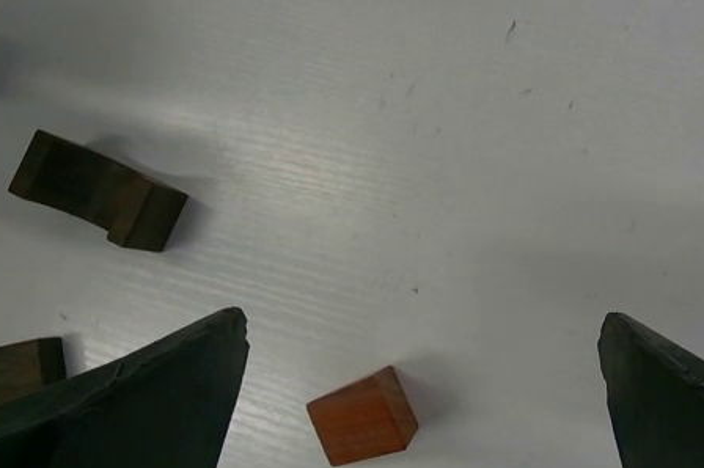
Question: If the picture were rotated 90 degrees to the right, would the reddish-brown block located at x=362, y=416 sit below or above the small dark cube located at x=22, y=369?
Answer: Below.

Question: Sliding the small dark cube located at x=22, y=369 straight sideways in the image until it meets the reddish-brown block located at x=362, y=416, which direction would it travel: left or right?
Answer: Right.

